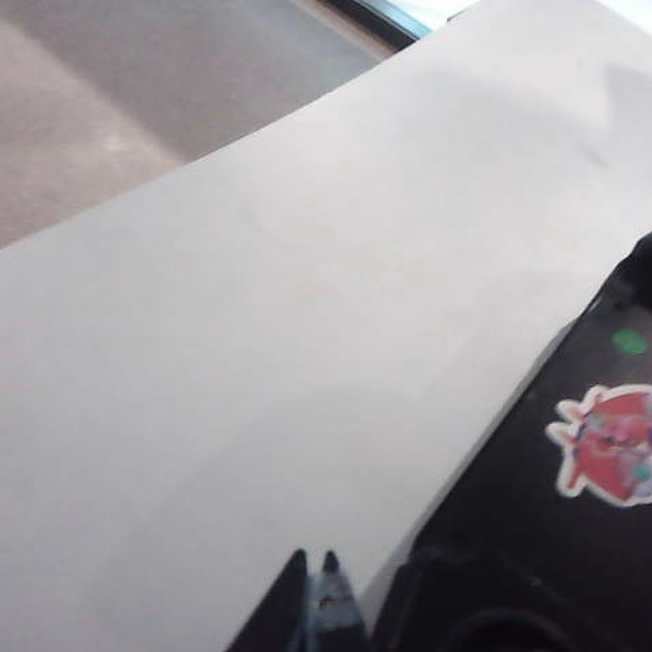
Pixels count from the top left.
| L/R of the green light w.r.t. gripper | Right. |
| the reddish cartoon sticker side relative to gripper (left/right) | Right. |
